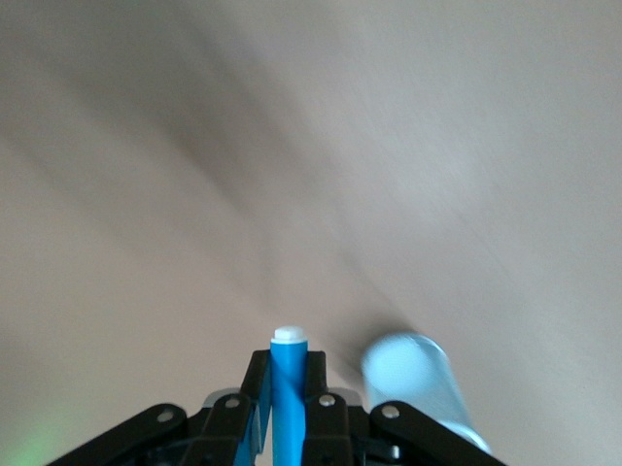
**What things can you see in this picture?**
Black gripper, blue stick with a white end, translucent bluish cup-like object, pale surface

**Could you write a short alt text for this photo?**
A black robotic gripper reaches over a plain pale surface with shadows across it.

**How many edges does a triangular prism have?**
Nine

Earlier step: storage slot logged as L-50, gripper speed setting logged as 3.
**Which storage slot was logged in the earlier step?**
The storage slot was logged as L-50.

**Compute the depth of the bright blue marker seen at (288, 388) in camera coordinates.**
0.145 m

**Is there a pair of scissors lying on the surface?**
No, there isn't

